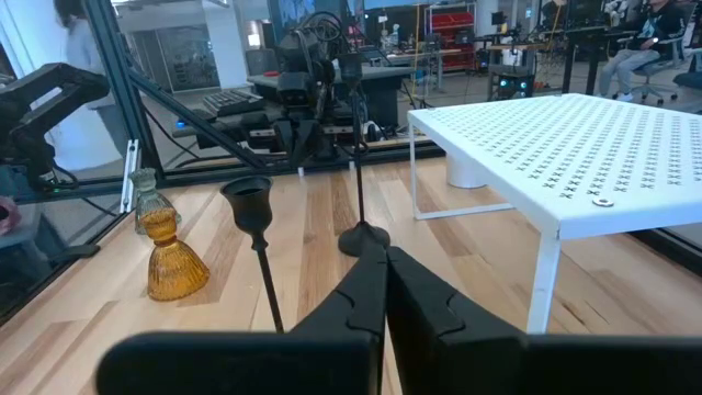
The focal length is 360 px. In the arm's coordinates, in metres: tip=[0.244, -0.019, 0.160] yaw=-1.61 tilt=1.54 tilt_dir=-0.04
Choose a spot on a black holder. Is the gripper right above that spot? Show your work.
Black holder: pixel (247, 191)
Going straight down, the gripper lands: below the image
Error right in the image ~ -0.075 m
Error up in the image ~ 0.105 m
Image right, in the arm's axes = (cos(yaw), sin(yaw)) = (cos(-1.61), sin(-1.61)) = (-0.039, -0.999)
Image up, in the arm's axes = (-sin(yaw), cos(yaw)) = (0.999, -0.039)
Move = error right * image right + error up * image up = -0.075 * (-0.039, -0.999) + 0.105 * (0.999, -0.039) = (0.108, 0.071) m
Target = tip + move = (0.244, -0.019) + (0.108, 0.071) = (0.352, 0.052) m
Distance to move = sqrt(0.108**2 + 0.071**2) = 0.129 m
Lined up (within 0.02 m)? 0.129 >= 0.02, so no
